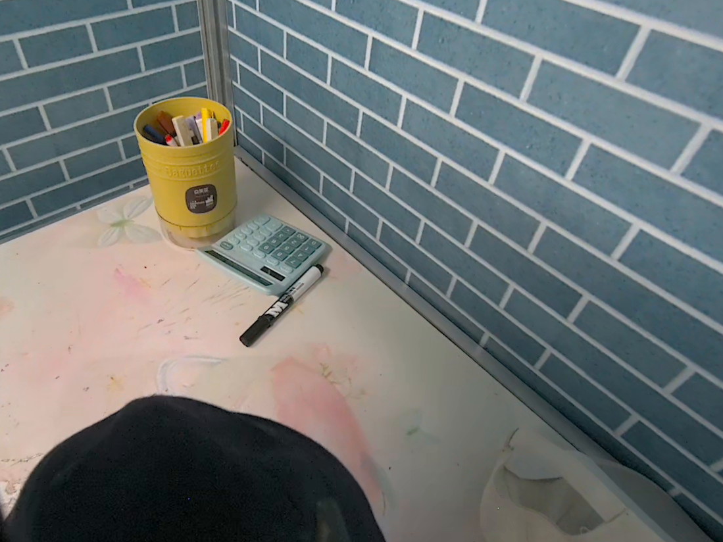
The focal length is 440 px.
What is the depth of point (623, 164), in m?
0.345
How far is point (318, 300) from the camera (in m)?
0.577
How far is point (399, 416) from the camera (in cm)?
47.7
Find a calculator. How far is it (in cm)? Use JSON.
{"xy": [265, 251], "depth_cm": 59.8}
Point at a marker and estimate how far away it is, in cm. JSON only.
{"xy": [309, 279], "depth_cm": 58.1}
